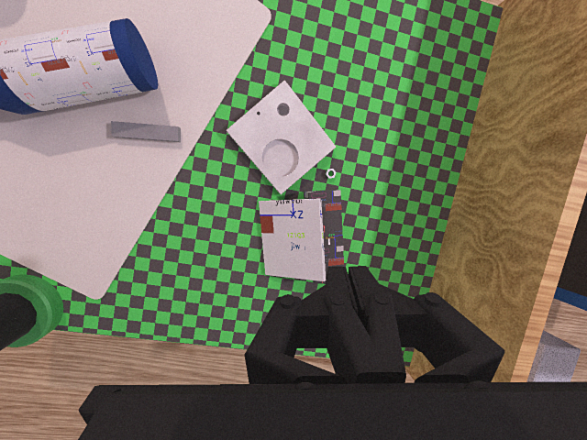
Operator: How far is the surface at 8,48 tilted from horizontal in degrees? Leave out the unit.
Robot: 21
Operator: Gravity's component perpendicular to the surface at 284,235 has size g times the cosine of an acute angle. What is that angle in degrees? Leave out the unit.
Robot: 34
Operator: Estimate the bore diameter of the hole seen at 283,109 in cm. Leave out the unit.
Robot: 1.6
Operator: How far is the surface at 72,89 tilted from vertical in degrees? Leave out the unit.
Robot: 33
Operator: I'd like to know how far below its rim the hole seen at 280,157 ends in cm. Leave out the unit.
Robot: 0.7
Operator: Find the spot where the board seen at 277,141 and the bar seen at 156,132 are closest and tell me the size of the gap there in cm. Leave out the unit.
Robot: 5.9
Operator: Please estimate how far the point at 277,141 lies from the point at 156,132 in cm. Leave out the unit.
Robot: 15.2
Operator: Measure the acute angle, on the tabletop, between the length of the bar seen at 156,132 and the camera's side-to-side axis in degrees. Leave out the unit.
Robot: 3
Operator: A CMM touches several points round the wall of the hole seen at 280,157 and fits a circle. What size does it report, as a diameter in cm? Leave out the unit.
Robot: 4.9
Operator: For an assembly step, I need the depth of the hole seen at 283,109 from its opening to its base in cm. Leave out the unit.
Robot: 1.4
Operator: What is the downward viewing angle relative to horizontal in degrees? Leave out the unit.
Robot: 80
